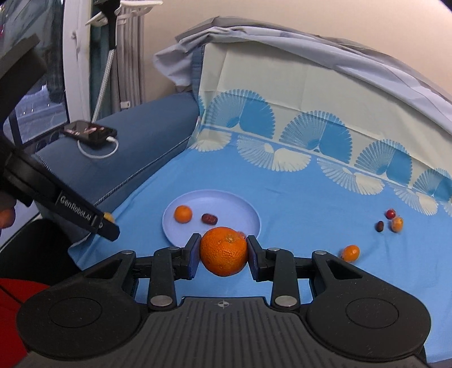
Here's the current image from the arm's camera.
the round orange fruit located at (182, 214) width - 1.6 inches.
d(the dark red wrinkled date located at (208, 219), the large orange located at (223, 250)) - 12.7 inches.
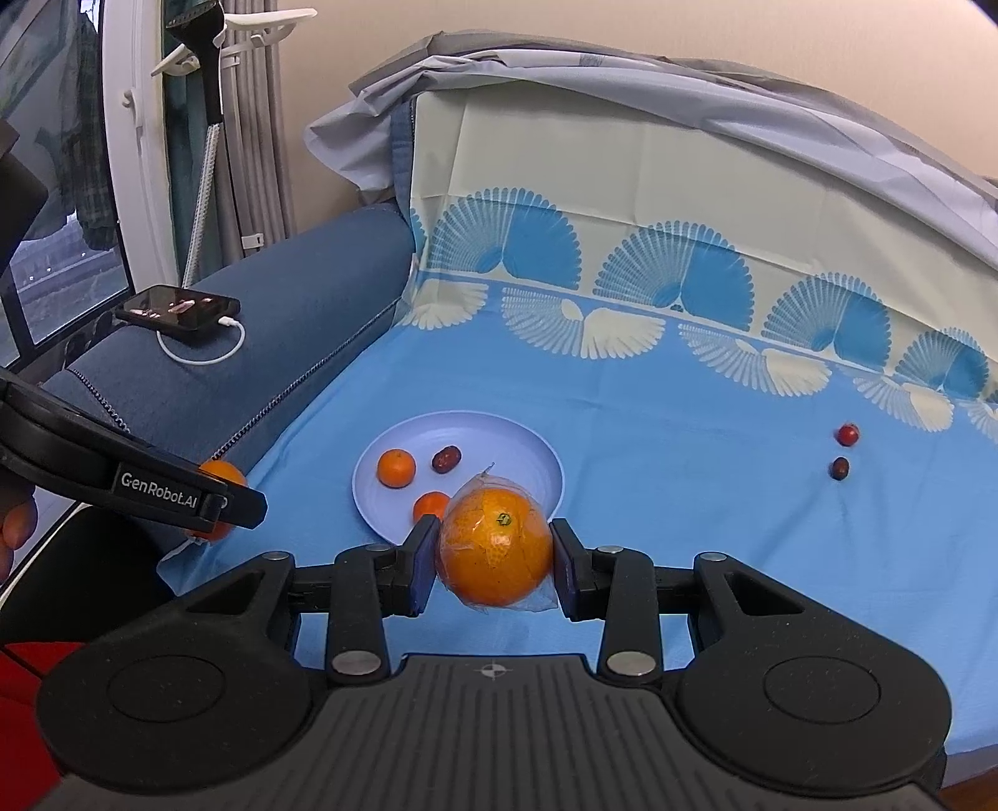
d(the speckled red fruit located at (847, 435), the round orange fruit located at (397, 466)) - 22.6 inches.
